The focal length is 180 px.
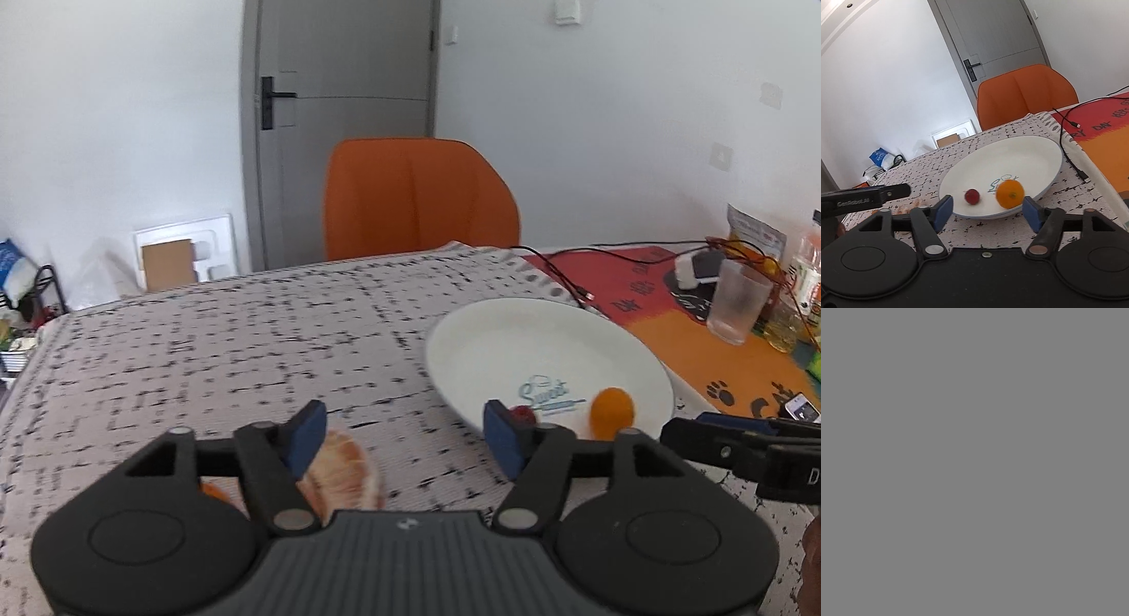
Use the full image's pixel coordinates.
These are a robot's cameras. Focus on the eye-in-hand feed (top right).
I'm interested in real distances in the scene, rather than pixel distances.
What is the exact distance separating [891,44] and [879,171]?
4.984 feet

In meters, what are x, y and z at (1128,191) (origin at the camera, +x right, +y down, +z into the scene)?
(0.202, 0.048, 0.164)

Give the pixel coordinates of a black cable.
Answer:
(1061, 140)

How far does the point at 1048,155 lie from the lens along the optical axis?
268mm

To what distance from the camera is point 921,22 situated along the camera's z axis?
1.389 meters

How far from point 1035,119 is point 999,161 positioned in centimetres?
22.6

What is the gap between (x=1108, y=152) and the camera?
246 millimetres

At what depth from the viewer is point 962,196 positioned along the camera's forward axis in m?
0.294

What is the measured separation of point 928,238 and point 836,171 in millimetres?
3038

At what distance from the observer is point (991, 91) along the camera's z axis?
30.57 inches

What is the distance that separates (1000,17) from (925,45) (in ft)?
2.616

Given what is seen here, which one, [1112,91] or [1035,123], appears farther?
[1112,91]

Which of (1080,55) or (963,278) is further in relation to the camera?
(1080,55)

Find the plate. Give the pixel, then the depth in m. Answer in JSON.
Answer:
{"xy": [1017, 154], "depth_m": 0.330}

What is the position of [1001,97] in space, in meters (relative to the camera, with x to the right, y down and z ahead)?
(0.117, -0.260, 0.778)

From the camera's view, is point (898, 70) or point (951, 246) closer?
point (951, 246)

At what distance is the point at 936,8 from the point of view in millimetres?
1308

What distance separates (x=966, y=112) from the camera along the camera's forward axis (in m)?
1.784

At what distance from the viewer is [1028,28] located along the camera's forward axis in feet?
4.448
